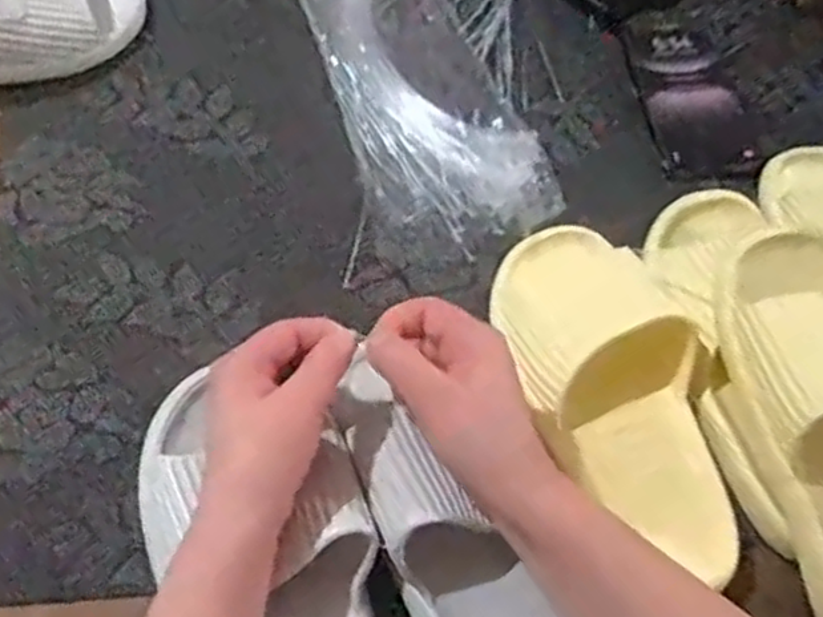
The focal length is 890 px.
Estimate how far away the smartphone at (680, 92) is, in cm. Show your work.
Opposite edges: (651, 12), (719, 179)
Actual size across the view ≈ 13.9 cm
Size in the image = sqrt((719 - 651)^2 + (179 - 12)^2) = 180 px
Distance from the camera = focal length * actual size / size in the image = 890 * 13.9 / 180 = 68.7 cm
